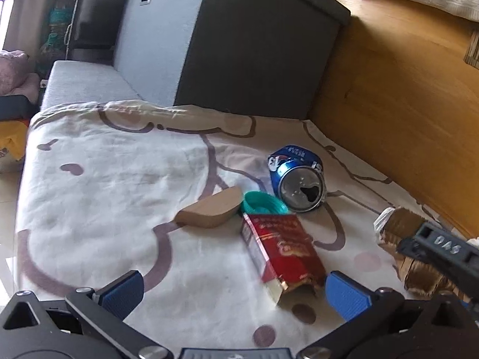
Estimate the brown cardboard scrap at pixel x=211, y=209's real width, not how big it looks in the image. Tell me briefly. Probably around 3.1 cm.
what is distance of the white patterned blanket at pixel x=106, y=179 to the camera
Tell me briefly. The camera is 25.9 cm from the white patterned blanket at pixel x=106, y=179.
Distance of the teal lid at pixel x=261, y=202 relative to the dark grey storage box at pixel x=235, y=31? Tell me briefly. That's roughly 32.5 cm.
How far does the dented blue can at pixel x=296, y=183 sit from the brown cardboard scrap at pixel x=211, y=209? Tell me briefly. They're about 11.2 cm apart.
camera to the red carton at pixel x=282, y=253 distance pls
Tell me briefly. Roughly 21.1 cm from the viewpoint.
